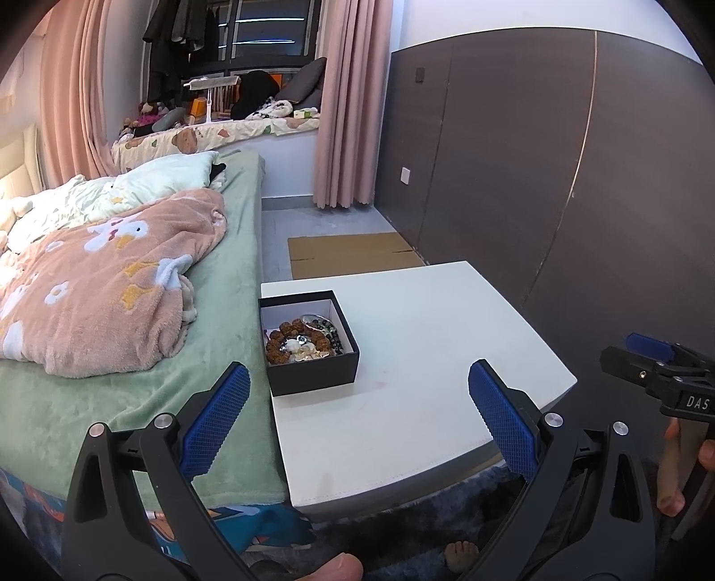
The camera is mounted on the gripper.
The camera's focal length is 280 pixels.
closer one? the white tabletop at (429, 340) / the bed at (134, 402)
The bed
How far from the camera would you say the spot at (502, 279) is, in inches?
About 36.2 in
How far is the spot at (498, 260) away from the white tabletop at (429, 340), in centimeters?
About 69.4 cm
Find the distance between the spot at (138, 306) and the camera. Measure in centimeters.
About 29.7 cm
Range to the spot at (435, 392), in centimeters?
About 32.8 cm
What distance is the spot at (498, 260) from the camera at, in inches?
About 36.6 in
